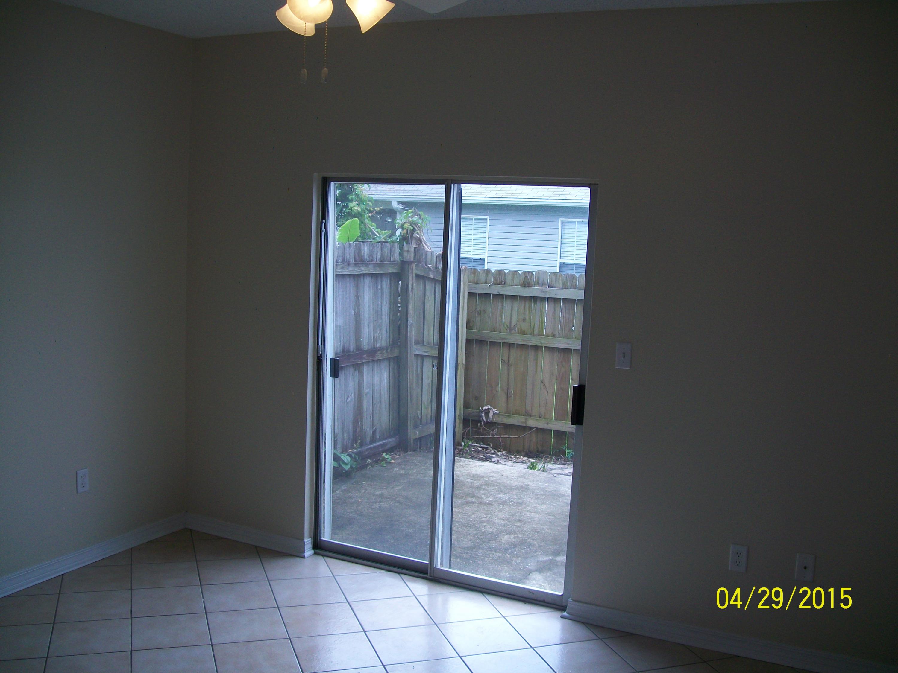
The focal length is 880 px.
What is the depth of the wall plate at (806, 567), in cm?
360.7
